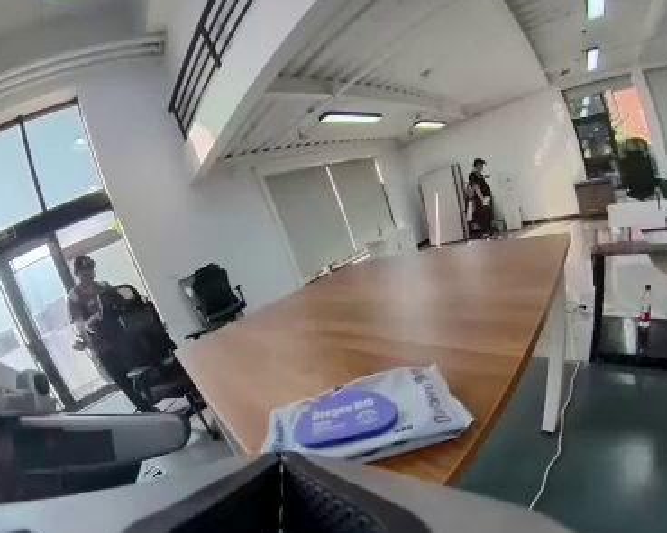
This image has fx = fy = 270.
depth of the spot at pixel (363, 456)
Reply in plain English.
In camera coordinates, the spot at pixel (363, 456) has a depth of 0.23 metres.
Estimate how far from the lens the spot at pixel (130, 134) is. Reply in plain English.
The spot at pixel (130, 134) appears at a camera distance of 3.20 metres.
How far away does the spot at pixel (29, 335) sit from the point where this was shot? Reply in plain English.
The estimated depth of the spot at pixel (29, 335) from the camera is 2.24 metres.
